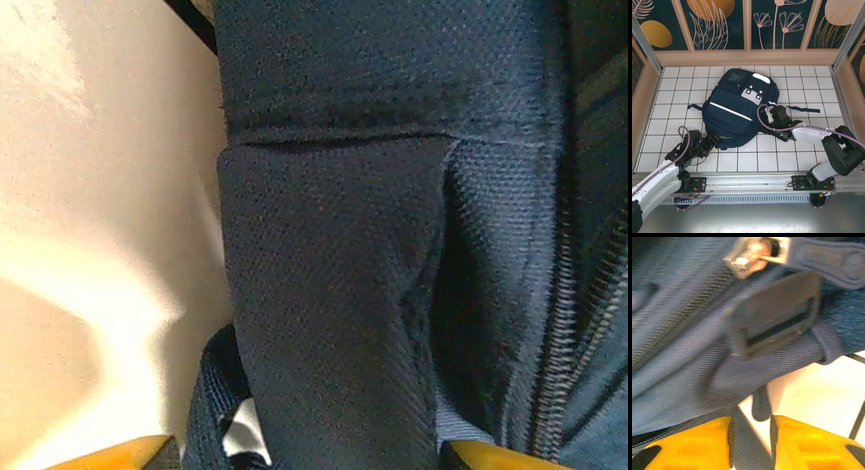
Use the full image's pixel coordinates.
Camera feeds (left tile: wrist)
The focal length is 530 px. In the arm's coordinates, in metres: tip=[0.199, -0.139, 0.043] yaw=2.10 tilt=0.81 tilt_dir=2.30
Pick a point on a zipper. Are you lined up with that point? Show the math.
Zipper: pixel (571, 295)
Spot straight below the gripper: (308, 464)
Error right in the image ≈ 0.022 m
Error up in the image ≈ 0.035 m
Image right, in the arm's axes = (cos(yaw), sin(yaw)) = (cos(2.10), sin(2.10)) = (-0.505, 0.863)
Image up, in the arm's axes = (-sin(yaw), cos(yaw)) = (-0.863, -0.505)
Move = error right * image right + error up * image up = 0.022 * (-0.505, 0.863) + 0.035 * (-0.863, -0.505) = (-0.041, 0.001) m
Target = tip + move = (0.199, -0.139) + (-0.041, 0.001) = (0.158, -0.138) m
Distance to move = sqrt((-0.041)^2 + 0.001^2) = 0.041 m
Lined up (within 0.02 m)? 0.041 >= 0.02, so no
